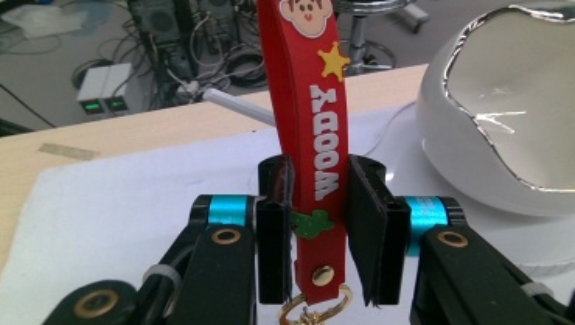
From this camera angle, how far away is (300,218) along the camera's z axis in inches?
4.13

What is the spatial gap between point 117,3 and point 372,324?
2393mm

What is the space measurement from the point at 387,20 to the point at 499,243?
1.79 meters

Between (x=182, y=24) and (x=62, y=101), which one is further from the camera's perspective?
(x=62, y=101)

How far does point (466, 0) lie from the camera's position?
1.88 m

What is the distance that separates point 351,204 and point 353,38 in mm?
1243

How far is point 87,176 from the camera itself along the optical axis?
286mm

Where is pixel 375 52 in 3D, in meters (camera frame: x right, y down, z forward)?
(0.364, -0.457, 1.405)

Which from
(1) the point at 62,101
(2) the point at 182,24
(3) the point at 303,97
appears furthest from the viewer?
(1) the point at 62,101

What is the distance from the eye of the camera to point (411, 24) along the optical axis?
1700 millimetres

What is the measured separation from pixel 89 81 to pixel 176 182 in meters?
1.23

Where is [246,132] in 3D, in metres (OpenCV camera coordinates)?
(-0.038, -0.027, 0.311)

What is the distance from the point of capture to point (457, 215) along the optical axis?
0.08 meters

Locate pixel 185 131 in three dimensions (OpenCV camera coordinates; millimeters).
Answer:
(-103, -31, 343)

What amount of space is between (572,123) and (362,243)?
0.23 metres

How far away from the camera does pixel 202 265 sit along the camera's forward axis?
0.06 meters

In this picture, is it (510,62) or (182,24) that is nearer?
(510,62)

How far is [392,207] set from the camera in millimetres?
78

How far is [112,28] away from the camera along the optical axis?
1873 mm

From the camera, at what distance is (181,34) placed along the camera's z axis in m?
1.34

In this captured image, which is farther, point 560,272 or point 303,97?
point 560,272

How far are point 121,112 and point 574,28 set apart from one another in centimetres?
132.4

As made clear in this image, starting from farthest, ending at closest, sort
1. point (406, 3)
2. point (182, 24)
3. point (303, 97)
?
point (182, 24)
point (406, 3)
point (303, 97)
